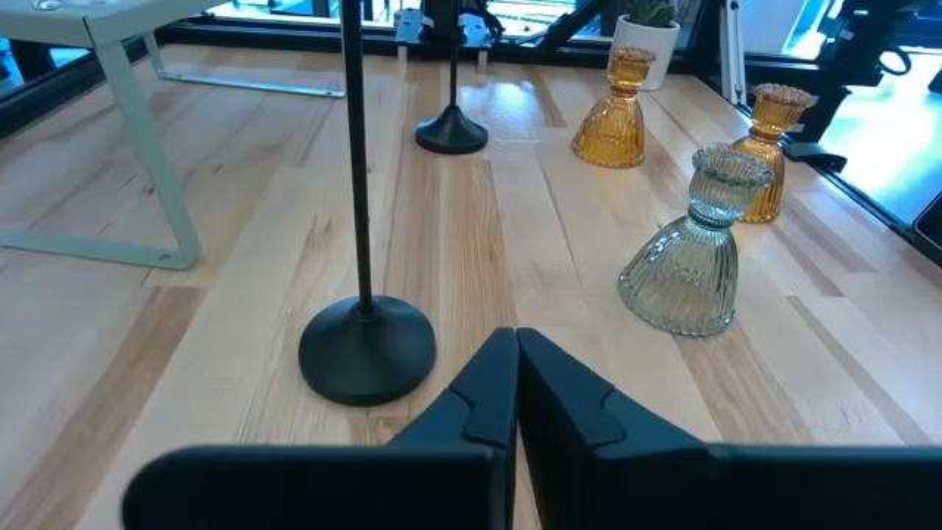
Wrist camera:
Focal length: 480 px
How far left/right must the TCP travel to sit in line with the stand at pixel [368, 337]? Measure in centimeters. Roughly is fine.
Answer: left 6 cm
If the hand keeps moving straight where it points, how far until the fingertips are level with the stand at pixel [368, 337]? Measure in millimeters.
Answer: approx. 115 mm
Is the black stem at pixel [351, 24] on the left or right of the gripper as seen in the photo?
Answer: left
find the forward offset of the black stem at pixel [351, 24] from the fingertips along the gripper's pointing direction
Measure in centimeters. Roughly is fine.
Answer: approx. 8 cm
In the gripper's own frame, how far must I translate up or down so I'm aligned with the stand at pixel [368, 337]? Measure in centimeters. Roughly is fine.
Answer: down 6 cm
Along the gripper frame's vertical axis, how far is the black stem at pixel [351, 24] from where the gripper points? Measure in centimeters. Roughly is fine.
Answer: up 8 cm
